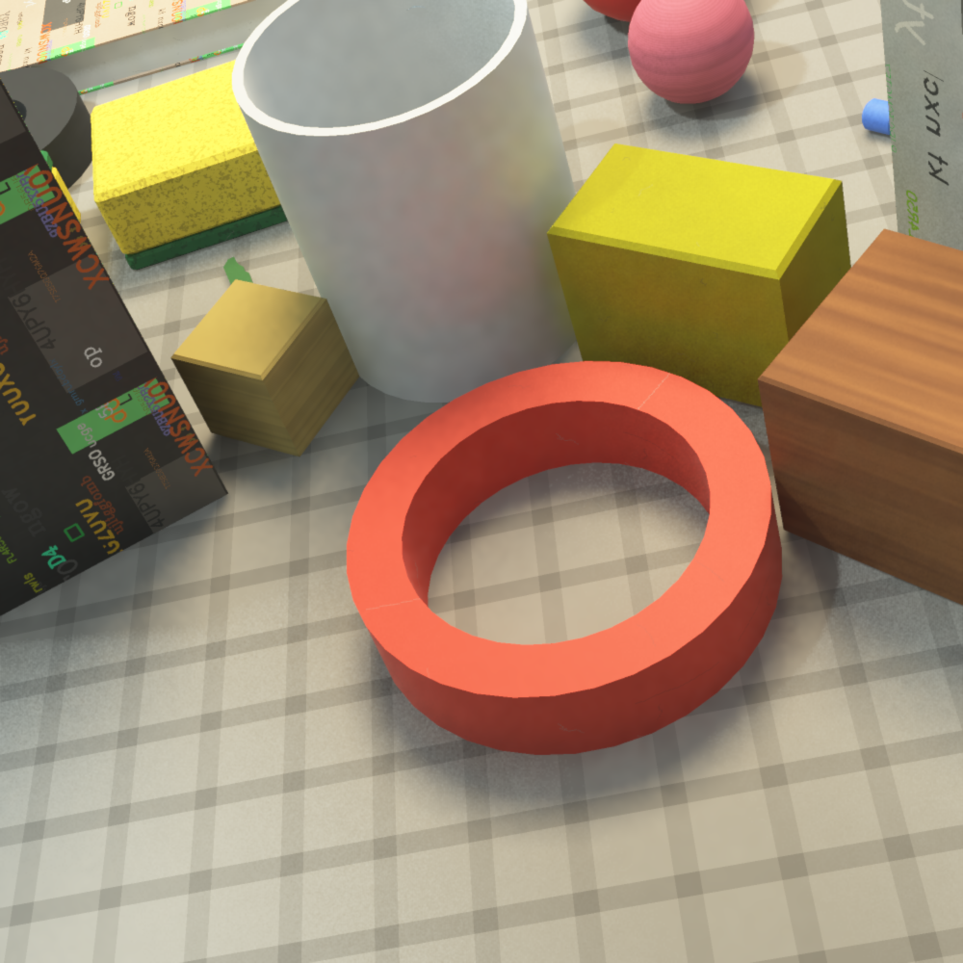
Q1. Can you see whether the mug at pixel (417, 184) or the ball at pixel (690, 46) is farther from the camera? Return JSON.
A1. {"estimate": "ball"}

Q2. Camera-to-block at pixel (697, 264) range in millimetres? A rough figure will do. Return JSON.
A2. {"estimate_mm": 398}

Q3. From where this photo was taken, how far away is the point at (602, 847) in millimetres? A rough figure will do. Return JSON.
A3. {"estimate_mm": 354}

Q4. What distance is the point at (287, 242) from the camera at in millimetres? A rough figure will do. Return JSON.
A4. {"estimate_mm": 528}

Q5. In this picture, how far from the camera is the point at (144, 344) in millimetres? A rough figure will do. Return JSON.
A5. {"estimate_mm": 413}

